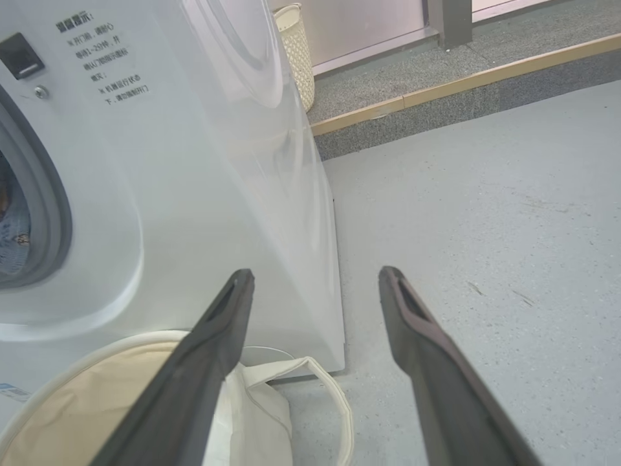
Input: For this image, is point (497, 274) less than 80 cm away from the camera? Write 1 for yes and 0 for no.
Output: 1
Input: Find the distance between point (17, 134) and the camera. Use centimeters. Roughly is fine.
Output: Roughly 22 cm from the viewpoint.
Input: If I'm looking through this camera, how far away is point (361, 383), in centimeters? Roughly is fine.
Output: Close to 46 cm.
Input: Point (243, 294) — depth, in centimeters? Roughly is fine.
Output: Depth: 10 cm.
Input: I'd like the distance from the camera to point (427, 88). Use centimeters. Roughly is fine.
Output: 82 cm.
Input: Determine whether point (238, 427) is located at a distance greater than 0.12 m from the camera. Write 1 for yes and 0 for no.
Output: 1
